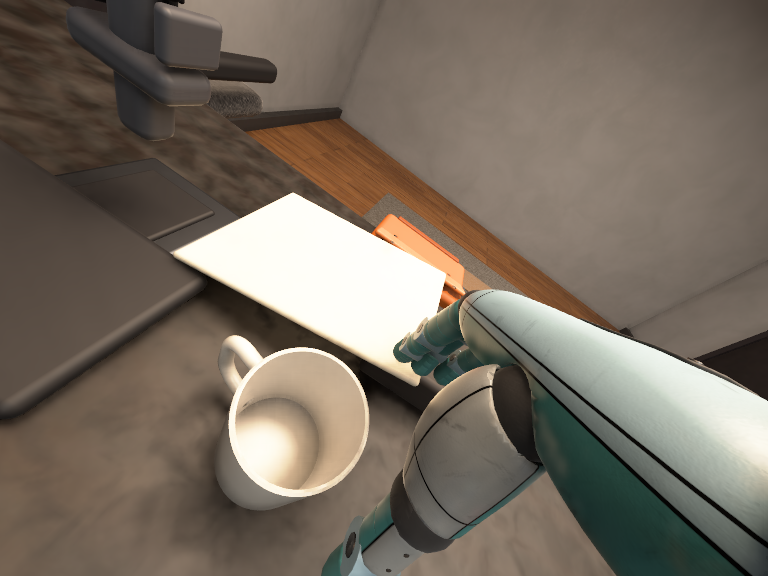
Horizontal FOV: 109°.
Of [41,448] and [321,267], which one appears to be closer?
[41,448]

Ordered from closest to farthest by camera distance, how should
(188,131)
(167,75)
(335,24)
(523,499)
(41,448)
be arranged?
(41,448) < (167,75) < (523,499) < (188,131) < (335,24)

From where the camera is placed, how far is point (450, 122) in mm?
2889

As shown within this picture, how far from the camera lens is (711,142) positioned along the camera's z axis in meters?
2.391

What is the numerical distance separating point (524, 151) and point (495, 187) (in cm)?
42.7

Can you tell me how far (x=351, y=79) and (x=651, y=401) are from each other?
3695 millimetres

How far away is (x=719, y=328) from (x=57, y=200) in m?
4.401

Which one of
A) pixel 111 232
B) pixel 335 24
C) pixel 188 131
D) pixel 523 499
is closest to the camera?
pixel 111 232

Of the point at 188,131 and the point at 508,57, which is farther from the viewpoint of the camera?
the point at 508,57

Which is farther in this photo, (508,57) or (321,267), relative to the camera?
(508,57)

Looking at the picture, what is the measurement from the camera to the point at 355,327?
0.885 ft

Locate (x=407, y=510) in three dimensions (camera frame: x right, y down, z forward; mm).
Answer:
(8, 75, 93)

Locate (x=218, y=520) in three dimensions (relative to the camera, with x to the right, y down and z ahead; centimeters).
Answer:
(-11.1, 15.6, 18.4)

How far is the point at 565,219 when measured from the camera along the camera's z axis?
10.043 ft

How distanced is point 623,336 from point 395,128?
3.499m

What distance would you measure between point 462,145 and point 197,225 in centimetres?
321.5

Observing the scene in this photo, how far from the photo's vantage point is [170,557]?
165 mm

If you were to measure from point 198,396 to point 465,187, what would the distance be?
340.8cm

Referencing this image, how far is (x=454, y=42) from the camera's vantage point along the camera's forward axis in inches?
99.95

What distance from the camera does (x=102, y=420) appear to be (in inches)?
7.32

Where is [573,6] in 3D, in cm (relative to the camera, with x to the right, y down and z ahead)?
(152.6, -226.6, 220.8)

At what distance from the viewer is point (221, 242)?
284 millimetres

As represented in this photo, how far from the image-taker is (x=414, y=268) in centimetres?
38.2
